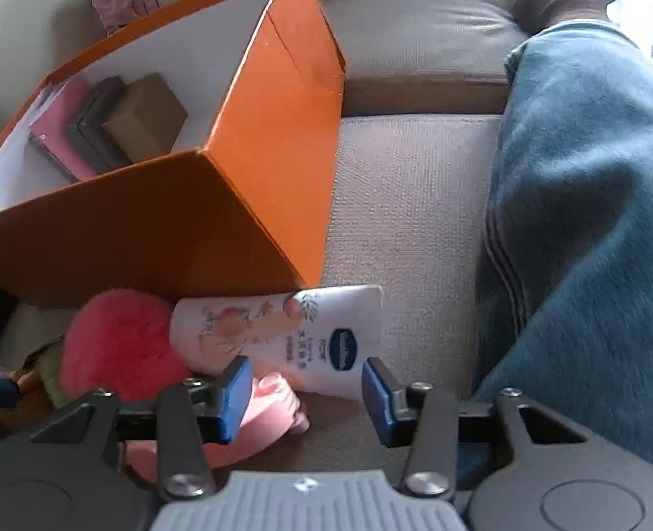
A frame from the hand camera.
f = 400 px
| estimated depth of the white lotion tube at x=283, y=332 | 20cm |
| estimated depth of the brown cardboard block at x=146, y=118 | 31cm |
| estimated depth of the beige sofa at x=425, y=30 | 32cm |
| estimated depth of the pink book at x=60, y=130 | 30cm |
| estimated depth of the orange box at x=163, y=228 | 17cm |
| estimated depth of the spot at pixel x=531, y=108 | 18cm |
